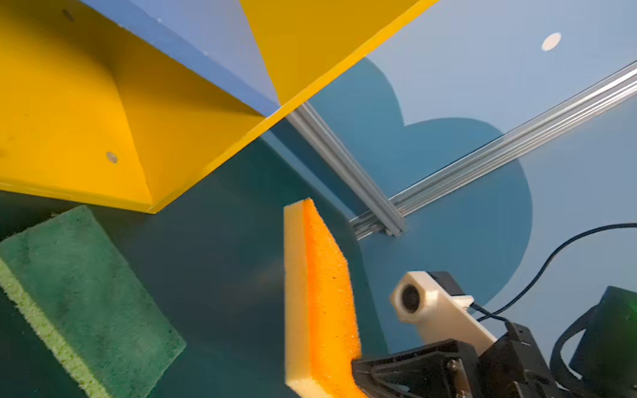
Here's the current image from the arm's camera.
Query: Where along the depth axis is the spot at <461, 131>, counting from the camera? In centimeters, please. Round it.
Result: Somewhere near 79 centimeters.
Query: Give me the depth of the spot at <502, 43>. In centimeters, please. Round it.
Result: It's about 67 centimeters away.
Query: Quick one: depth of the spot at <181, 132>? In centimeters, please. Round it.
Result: Roughly 32 centimeters.
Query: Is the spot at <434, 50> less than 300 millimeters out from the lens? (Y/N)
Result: N
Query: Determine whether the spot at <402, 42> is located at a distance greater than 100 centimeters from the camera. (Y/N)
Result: N
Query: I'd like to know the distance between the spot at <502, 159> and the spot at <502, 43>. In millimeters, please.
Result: The distance is about 226 millimeters.
